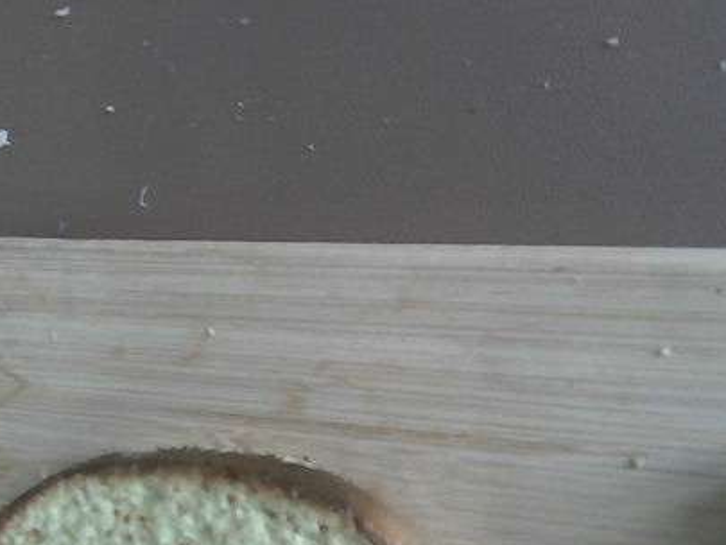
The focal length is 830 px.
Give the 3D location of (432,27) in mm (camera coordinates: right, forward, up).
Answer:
(15, 187, 54)

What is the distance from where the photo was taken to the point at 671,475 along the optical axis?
0.16 metres

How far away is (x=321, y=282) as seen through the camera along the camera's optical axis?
7.01 inches

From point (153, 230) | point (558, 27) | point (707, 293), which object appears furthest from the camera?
point (153, 230)

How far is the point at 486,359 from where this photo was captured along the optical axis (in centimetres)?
16.9

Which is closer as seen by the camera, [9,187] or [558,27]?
[558,27]

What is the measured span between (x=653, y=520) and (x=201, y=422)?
0.10 meters

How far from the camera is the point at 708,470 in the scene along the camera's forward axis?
16.0 cm

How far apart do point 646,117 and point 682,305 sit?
1.66 inches

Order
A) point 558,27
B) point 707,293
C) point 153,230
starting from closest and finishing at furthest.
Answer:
point 707,293
point 558,27
point 153,230

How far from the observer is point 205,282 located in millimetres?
185

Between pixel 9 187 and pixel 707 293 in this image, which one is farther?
pixel 9 187

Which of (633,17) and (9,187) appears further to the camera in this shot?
(9,187)

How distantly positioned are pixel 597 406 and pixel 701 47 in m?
0.08

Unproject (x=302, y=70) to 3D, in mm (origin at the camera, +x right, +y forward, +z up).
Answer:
(-14, 195, 47)

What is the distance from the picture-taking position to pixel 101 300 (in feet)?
0.63

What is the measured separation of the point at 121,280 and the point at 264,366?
0.132ft

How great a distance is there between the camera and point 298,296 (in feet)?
0.59

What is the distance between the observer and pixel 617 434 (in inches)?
6.43

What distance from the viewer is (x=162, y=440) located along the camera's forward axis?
18.9 centimetres

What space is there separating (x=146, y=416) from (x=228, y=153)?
66 millimetres

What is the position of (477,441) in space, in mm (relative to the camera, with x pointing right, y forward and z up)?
(23, 170, -35)

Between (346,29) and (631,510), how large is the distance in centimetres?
12.0
